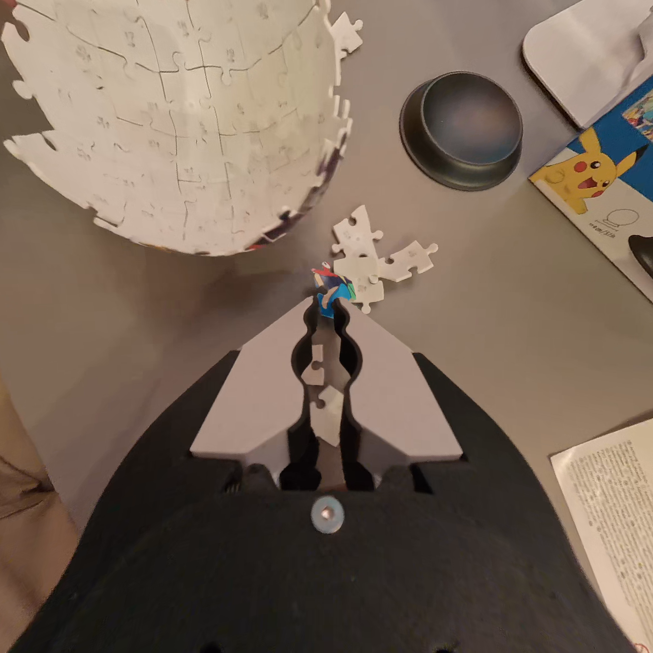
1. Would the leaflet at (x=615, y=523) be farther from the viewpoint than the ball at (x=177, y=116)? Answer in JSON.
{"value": true}
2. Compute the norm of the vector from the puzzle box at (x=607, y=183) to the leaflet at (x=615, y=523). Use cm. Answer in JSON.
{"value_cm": 20.2}
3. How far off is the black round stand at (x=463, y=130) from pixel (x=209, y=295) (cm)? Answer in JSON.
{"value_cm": 19.6}
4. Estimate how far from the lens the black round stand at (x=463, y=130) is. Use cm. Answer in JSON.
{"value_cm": 18.3}
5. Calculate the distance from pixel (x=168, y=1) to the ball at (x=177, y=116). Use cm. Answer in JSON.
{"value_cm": 4.2}
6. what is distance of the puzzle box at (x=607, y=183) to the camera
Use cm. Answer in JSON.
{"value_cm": 16.5}
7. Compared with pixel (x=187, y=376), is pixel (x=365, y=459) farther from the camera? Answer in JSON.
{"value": false}
